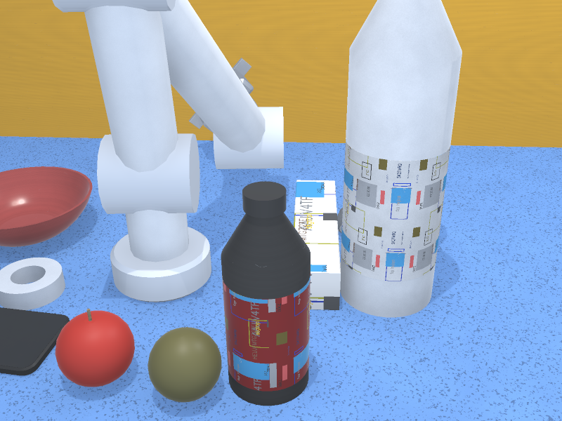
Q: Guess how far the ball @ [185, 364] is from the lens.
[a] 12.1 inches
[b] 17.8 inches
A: [b] 17.8 inches
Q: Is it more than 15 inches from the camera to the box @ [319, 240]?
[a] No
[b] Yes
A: [b] Yes
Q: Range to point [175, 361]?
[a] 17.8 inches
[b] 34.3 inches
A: [a] 17.8 inches
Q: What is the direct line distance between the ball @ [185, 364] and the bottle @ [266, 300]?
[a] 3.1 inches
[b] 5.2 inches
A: [a] 3.1 inches
